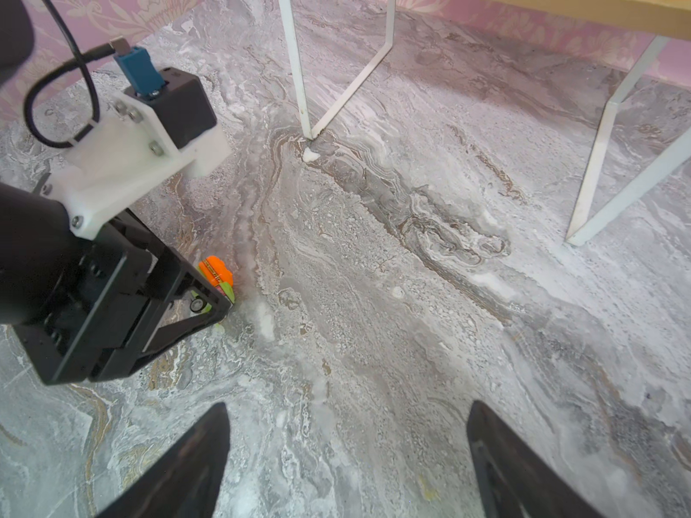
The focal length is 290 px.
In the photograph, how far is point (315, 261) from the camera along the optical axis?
268mm

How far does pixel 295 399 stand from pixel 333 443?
0.128 ft

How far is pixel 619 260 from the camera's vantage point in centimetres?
25.3

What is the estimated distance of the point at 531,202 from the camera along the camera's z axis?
285 millimetres

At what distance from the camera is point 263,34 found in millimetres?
447

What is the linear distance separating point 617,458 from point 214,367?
0.289 m

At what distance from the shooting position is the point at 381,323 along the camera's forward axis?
24.0 centimetres

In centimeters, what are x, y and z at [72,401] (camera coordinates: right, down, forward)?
(-21.2, 10.3, 22.6)

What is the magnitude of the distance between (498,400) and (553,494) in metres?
0.169

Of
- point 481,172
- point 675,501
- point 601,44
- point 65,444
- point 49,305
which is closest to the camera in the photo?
point 49,305

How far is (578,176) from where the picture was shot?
29.6 cm

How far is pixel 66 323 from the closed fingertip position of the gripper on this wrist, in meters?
0.132

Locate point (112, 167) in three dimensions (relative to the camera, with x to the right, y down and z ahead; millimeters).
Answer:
(-118, -43, 146)

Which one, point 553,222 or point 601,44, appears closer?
point 553,222

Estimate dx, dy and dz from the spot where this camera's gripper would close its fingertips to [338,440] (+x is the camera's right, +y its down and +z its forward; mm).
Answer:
(-5, 69, 110)

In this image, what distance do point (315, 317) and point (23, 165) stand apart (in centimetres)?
40.2

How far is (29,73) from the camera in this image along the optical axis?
42.5 centimetres

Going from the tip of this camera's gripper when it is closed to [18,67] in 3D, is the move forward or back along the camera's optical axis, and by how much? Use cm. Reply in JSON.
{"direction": "back", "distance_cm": 2.1}

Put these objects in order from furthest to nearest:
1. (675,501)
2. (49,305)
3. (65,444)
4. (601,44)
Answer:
(601,44) > (65,444) > (675,501) > (49,305)

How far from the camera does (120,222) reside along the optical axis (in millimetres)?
148

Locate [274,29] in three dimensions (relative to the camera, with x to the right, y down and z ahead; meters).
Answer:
(-0.112, -0.339, 0.453)

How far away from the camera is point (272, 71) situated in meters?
0.403

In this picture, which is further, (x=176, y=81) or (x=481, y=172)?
(x=481, y=172)

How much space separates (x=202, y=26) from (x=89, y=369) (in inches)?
21.14

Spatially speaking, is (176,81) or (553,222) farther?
(553,222)

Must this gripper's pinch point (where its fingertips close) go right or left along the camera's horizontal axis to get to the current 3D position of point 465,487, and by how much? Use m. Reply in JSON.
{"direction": "right", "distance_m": 0.078}

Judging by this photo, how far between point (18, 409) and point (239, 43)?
478 mm
